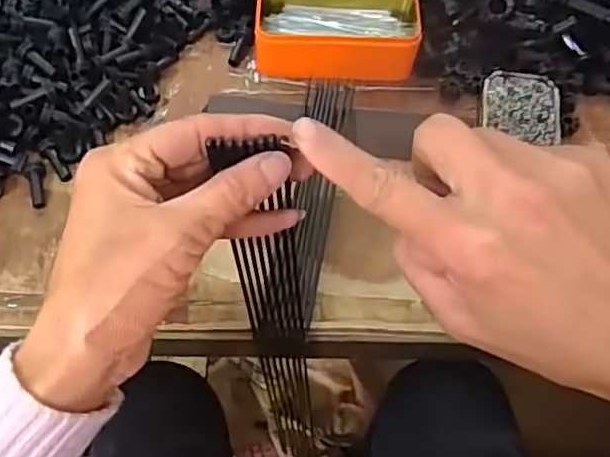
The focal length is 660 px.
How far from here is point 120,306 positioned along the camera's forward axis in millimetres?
249

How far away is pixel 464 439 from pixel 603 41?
352mm

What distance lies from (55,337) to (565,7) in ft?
1.757

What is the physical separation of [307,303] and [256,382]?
68.4 cm

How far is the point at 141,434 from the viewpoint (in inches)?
19.30

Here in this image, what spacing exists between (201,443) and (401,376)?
177 mm

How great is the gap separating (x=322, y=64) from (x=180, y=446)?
34.2cm

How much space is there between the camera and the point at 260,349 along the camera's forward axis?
477mm

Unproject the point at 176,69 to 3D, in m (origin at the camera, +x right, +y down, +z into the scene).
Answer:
(-0.120, -0.146, 0.591)

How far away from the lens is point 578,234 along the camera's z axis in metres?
0.236

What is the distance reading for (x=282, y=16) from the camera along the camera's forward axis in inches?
24.07

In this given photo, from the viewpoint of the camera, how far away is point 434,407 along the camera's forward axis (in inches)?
21.46

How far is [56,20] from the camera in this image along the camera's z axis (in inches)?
21.30

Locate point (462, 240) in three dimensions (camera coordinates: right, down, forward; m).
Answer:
(0.054, 0.004, 0.237)

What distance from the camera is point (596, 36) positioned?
0.584 meters

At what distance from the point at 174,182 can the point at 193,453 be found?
0.929 feet

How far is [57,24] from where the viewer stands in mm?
543

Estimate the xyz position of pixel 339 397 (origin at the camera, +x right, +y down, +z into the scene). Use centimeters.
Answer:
(5.0, 26.8, 107.4)
